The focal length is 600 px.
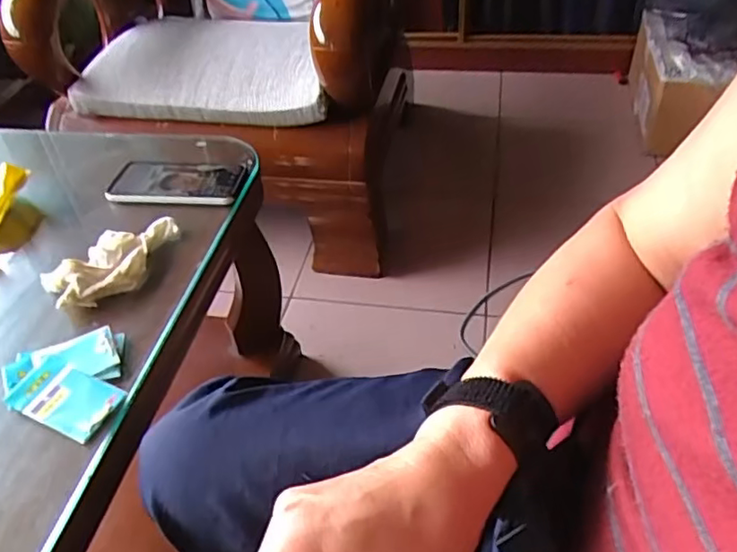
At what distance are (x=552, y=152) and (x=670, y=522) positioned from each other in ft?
5.09

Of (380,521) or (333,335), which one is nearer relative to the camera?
(380,521)

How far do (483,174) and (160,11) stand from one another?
0.92 metres

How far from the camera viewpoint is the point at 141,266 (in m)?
0.64

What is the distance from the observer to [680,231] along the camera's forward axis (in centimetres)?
32.5

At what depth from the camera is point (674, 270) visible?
333mm

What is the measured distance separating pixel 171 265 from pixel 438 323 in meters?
0.63

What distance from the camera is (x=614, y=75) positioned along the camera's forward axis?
1.87 meters

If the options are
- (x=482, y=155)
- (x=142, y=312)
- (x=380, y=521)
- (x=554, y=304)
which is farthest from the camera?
(x=482, y=155)

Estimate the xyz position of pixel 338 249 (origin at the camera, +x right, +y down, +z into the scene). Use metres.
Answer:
(-0.063, -0.055, 1.264)

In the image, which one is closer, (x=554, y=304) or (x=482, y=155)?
(x=554, y=304)

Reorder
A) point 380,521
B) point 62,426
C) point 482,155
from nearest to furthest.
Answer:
point 380,521 → point 62,426 → point 482,155

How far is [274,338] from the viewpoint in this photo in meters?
1.04

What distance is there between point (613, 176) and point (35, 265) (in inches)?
53.62

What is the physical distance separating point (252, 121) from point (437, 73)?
103.5 cm

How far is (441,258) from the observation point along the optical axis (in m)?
1.57

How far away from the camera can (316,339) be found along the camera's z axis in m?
1.17

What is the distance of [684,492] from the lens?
0.22 meters

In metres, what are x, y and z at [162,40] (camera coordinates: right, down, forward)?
(-0.440, -0.503, 1.290)

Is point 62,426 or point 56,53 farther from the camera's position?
point 56,53

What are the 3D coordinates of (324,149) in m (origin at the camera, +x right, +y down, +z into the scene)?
(-0.084, -0.241, 1.148)

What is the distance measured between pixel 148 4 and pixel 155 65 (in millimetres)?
420

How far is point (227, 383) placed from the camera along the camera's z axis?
1.592ft
